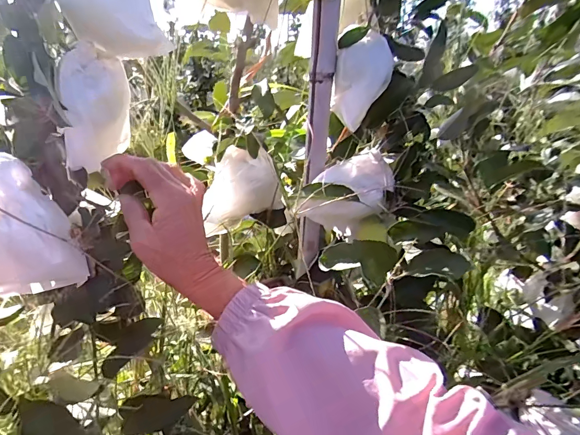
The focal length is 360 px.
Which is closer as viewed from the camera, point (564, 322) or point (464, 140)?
point (464, 140)

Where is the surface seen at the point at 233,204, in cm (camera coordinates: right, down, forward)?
(-9.1, -2.1, 56.7)

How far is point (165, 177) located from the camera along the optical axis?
31.3cm

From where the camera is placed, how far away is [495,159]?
515mm

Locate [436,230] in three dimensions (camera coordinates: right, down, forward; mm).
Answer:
(145, 13, 385)

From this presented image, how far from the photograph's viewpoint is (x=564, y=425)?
527mm

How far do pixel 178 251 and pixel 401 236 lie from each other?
0.752 ft

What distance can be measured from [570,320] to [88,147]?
70.3 centimetres

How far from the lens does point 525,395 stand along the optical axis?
568 millimetres

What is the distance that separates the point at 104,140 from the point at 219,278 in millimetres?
190

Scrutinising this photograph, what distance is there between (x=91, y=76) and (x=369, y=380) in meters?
0.349

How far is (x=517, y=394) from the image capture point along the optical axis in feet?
1.881

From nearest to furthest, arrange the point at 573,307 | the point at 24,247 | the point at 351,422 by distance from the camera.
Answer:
the point at 351,422
the point at 24,247
the point at 573,307

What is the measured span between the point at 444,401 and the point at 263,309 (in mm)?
136

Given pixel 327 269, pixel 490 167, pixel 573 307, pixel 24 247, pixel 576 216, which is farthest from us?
pixel 576 216

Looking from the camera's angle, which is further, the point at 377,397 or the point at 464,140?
the point at 464,140

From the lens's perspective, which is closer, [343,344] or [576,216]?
[343,344]

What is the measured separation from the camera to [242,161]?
553 millimetres

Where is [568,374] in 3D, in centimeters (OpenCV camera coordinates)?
(38.9, 22.1, 55.8)

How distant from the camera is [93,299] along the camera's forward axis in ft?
1.125

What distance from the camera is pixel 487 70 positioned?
46.1 cm

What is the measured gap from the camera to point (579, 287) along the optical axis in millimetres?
560

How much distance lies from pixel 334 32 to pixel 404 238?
0.242m
